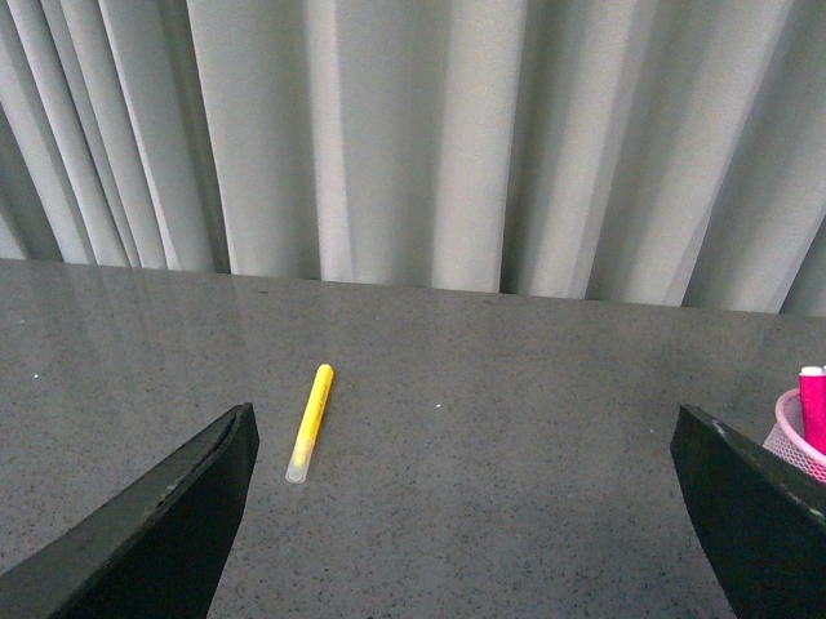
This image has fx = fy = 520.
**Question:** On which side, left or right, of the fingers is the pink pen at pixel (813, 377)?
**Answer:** right

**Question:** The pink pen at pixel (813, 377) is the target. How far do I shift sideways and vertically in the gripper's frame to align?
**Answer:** right 26.9 centimeters and down 14.3 centimeters

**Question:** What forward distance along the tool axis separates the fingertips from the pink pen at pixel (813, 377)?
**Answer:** about 20.7 centimeters

